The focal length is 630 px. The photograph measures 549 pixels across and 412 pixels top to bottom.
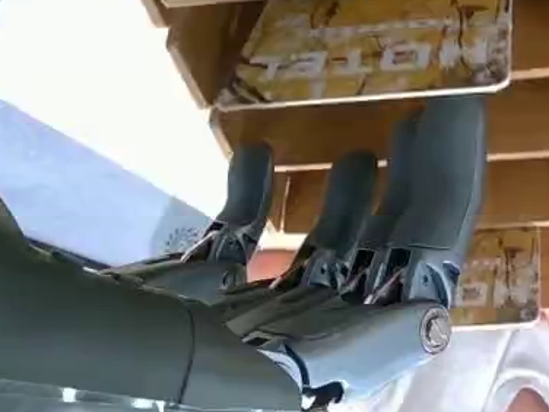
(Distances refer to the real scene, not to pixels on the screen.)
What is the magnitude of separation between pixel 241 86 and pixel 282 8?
0.02 metres

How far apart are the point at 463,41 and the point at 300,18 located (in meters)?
0.04

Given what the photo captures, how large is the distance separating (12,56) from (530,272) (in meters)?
0.28

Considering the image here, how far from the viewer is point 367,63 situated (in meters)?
0.12

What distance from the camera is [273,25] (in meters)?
0.14

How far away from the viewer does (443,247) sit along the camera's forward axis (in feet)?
0.44

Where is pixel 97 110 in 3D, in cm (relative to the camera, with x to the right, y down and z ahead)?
(-10.2, -5.7, 39.7)

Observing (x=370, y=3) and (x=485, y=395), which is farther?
(x=485, y=395)

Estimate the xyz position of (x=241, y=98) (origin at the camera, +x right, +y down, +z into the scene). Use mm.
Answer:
(-6, -22, 129)

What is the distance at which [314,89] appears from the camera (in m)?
0.12

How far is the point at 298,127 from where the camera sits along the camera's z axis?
190 millimetres

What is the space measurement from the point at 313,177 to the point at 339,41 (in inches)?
3.33

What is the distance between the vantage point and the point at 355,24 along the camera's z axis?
0.13m

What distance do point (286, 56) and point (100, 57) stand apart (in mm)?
229

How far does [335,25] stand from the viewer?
0.426ft

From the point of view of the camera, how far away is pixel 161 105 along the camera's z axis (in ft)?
1.25

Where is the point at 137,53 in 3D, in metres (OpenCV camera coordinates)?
(-0.066, -0.076, 0.327)

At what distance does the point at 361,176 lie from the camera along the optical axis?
6.85 inches

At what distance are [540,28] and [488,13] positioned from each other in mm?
32
